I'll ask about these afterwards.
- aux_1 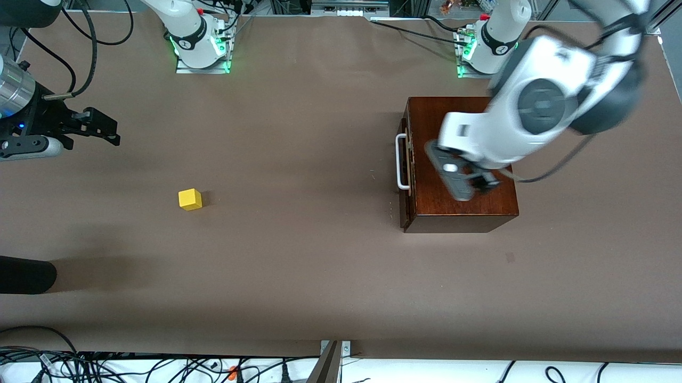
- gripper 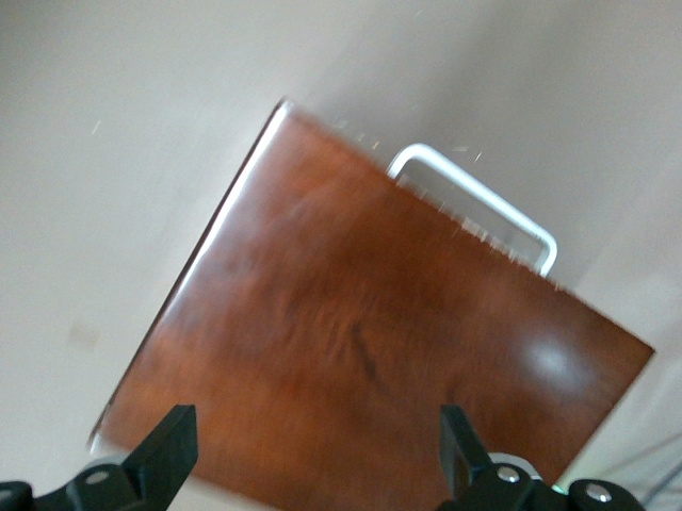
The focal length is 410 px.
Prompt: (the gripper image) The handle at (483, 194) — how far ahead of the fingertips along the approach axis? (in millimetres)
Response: Roughly 337 millimetres.

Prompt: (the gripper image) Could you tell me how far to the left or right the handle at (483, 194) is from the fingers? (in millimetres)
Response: 175 millimetres right.

